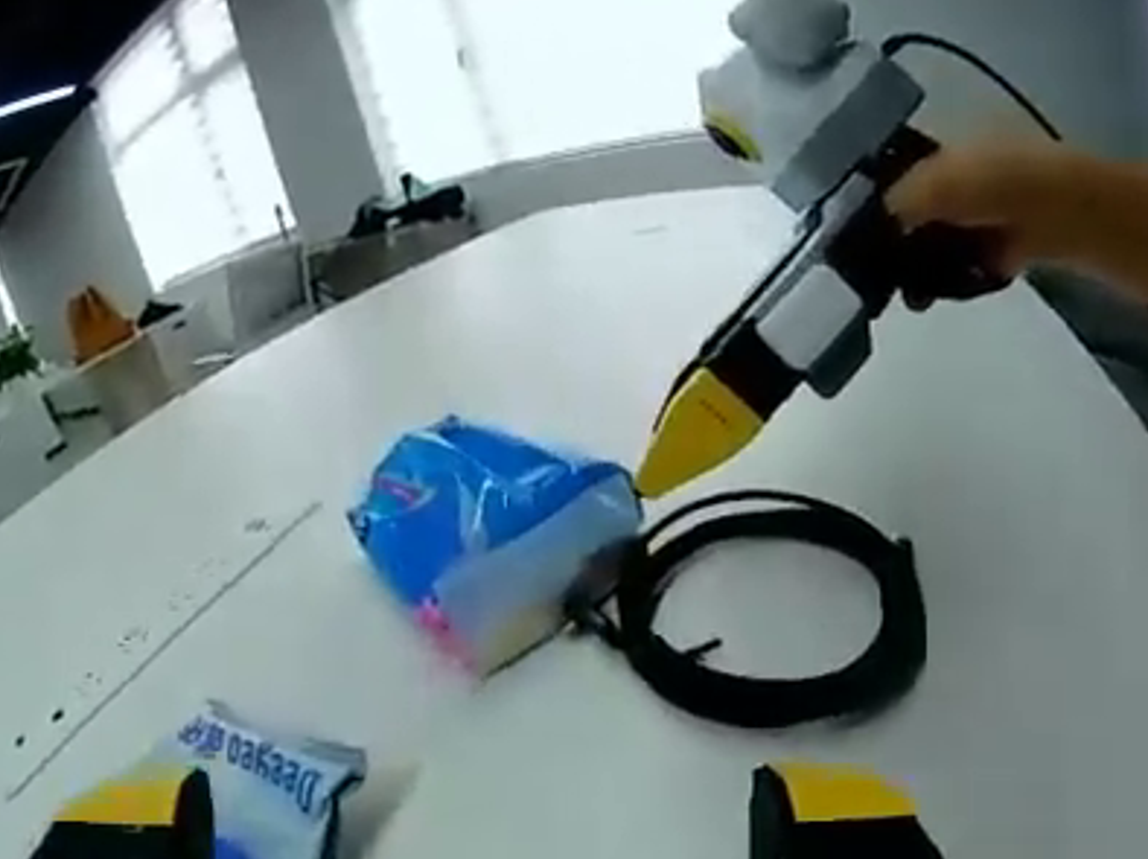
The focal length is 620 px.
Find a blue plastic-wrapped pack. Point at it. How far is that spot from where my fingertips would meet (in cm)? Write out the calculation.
Where the fingertips would meet: at (485, 725), depth ≈ 12.4 cm
Blue plastic-wrapped pack: at (479, 522), depth ≈ 25.6 cm
Forward = object depth - fingertip depth = 25.6 - 12.4 = 13.2 cm
Right of the fingertips ≈ -0.5 cm
Down from the fingertips ≈ -3.6 cm
Distance = √(forward² + right² + down²) = √(13.2² + (-0.5)² + (-3.6)²) = 13.7 cm
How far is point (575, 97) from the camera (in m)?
2.052
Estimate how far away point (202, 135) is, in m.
2.967
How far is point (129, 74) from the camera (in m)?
2.949
